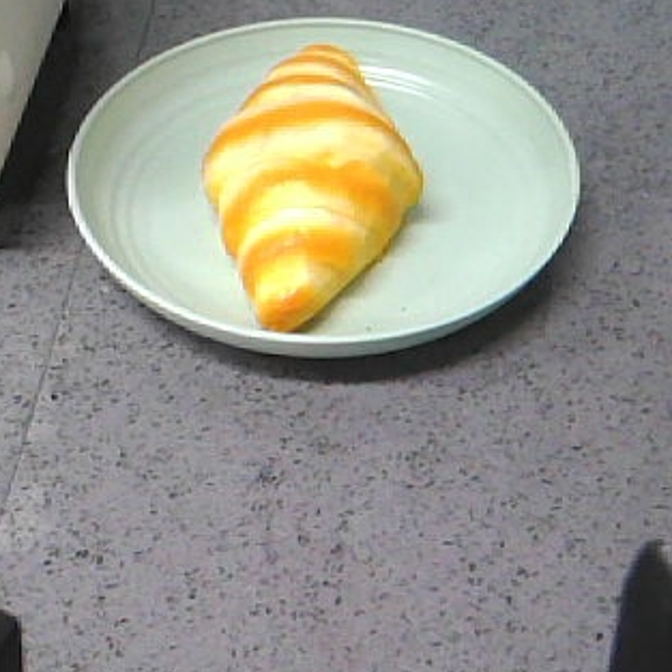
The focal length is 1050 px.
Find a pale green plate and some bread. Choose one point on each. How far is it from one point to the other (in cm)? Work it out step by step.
Pale green plate: at (490, 222), depth ~ 41.8 cm
Bread: at (312, 179), depth ~ 37.7 cm
Gap in the image plane ~ 7.2 cm
Depth gap = 41.8 - 37.7 = 4.1 cm
Total distance = sqrt(gap in the image plane**2 + depth gap**2) = sqrt(7.2**2 + 4.1**2) = 8.3 cm
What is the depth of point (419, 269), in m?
0.405
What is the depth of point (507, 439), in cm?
35.8
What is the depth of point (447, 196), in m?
0.429
